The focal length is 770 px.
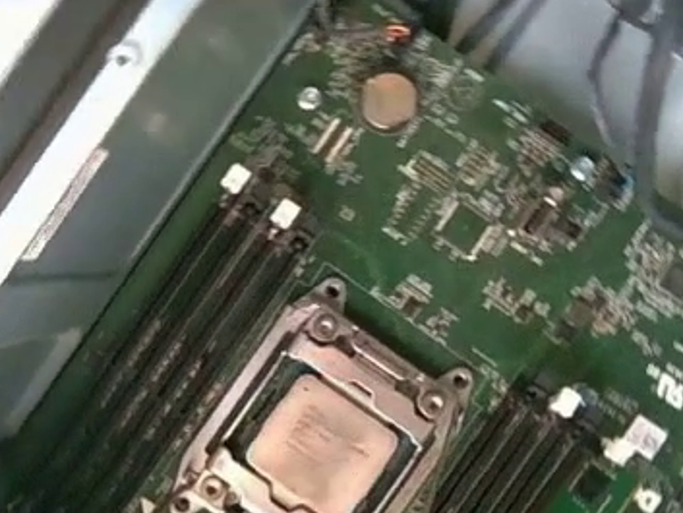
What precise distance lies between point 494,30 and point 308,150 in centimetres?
8.6

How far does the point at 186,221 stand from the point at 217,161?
0.079 ft

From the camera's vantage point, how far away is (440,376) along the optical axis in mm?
278

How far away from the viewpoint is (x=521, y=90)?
295 mm

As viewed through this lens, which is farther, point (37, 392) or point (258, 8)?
point (37, 392)

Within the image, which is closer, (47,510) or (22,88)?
(22,88)

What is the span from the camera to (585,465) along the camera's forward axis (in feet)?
0.89

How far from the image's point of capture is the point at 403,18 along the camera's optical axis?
0.912 ft

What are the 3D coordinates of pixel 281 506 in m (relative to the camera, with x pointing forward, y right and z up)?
(0.267, -0.021, -0.087)

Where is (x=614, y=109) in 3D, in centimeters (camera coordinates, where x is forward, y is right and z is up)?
(29.8, 10.2, 5.5)

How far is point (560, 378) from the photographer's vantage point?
0.28 m

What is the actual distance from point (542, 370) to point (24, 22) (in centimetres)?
23.8

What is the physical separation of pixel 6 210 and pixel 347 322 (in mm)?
161

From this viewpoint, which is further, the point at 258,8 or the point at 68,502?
the point at 68,502

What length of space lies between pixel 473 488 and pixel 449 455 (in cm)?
1.4

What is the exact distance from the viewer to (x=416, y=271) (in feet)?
0.91

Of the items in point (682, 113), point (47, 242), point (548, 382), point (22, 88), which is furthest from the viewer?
point (682, 113)

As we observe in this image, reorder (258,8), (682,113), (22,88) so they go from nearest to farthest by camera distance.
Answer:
(22,88)
(258,8)
(682,113)

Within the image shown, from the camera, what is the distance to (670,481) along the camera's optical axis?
283 mm

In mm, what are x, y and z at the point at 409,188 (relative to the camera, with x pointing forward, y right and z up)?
(279, 24, 24)

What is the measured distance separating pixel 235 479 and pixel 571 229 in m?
0.15

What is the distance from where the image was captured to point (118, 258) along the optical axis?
24.7 cm

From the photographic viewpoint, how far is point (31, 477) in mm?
267
